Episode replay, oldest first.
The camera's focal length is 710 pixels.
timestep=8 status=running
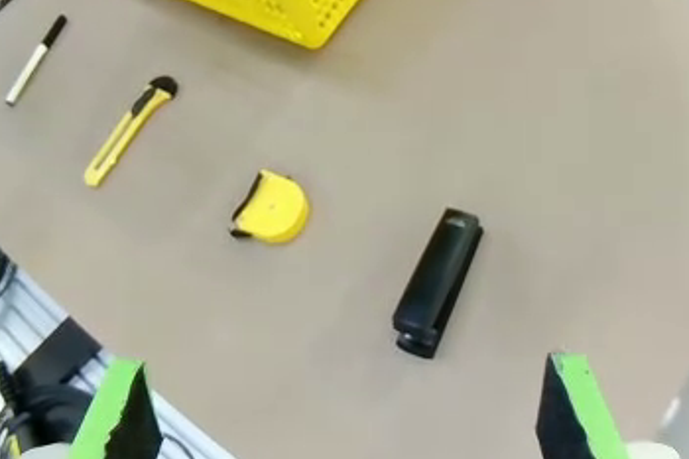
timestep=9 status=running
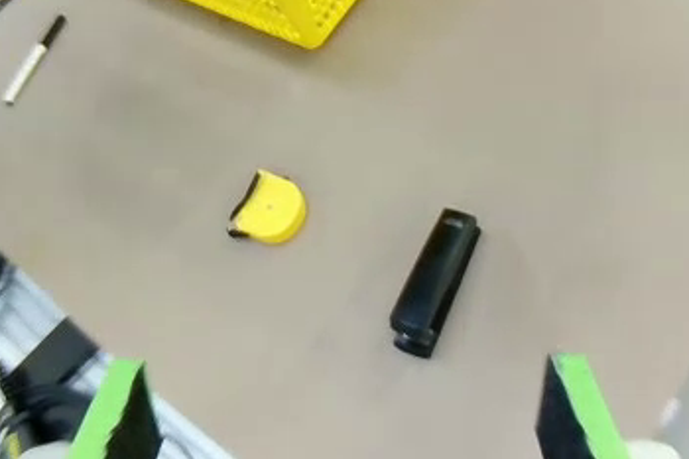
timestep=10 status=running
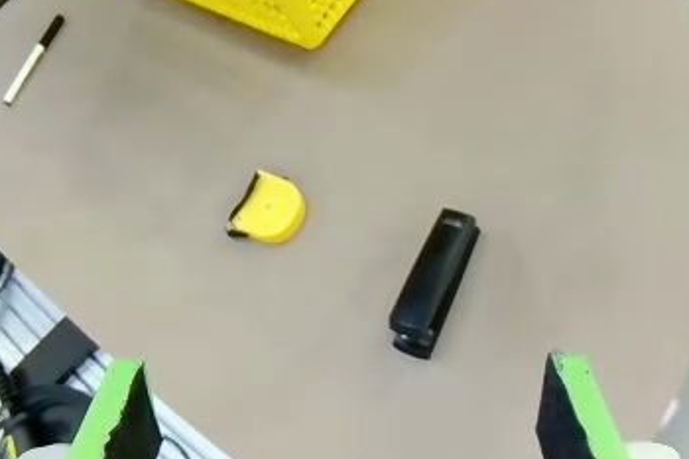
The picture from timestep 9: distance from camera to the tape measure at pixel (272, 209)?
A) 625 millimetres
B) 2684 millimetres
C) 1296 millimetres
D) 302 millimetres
A) 625 millimetres
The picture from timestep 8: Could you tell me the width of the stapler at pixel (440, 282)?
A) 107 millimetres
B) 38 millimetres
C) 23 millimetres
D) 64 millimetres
B) 38 millimetres
